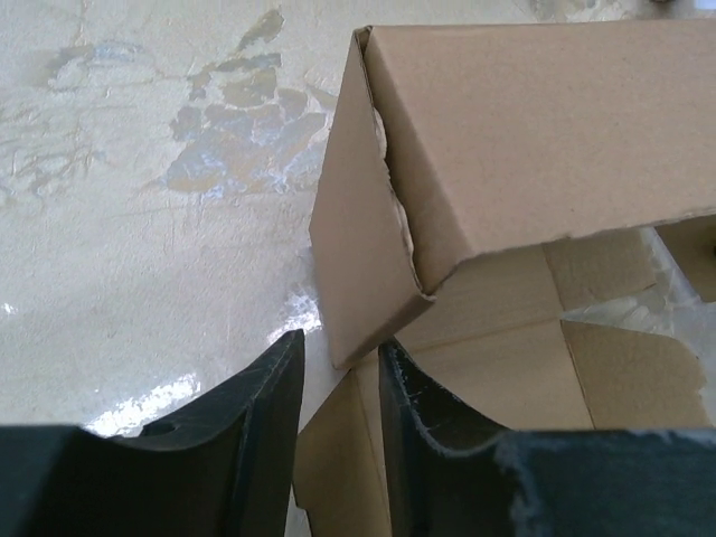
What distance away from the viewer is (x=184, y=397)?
0.574 feet

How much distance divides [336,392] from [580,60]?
0.471 feet

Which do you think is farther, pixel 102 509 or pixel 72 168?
pixel 72 168

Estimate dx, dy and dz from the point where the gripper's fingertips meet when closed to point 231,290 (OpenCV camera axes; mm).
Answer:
(-50, -16, 41)

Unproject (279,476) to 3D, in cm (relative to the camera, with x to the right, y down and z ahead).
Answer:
(-1.8, 4.2, 8.8)

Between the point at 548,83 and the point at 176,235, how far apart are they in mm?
159

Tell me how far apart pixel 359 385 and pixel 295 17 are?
0.643 ft

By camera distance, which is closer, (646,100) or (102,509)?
(102,509)

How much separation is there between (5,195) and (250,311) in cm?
11.9

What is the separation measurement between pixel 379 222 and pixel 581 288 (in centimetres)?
14.5

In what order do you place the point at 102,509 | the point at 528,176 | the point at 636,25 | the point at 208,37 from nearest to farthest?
the point at 102,509
the point at 528,176
the point at 636,25
the point at 208,37

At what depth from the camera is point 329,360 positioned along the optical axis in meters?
0.186

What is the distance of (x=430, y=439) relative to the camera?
0.066 m

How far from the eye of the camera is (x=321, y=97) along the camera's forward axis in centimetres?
22.2

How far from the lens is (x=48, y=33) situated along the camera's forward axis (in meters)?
0.214

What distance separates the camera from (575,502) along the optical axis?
0.099 ft

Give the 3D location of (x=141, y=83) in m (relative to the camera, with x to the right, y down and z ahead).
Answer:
(-0.110, -0.093, 0.212)

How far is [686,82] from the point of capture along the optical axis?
112 mm

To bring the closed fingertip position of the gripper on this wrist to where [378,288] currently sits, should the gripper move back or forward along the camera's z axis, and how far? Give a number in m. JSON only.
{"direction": "back", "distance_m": 0.031}

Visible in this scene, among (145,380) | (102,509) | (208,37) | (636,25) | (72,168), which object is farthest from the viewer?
(208,37)

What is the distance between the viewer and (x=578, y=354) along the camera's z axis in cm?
20.2

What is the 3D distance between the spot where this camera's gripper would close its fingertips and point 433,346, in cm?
6.0

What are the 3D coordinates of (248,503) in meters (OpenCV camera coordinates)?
(-0.018, 0.035, 0.065)

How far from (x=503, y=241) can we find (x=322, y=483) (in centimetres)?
13.2

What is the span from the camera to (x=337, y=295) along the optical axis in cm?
16.3

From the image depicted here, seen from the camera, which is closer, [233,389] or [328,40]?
[233,389]

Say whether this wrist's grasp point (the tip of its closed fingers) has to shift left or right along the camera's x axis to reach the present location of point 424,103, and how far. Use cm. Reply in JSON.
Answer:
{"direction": "right", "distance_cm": 2.2}
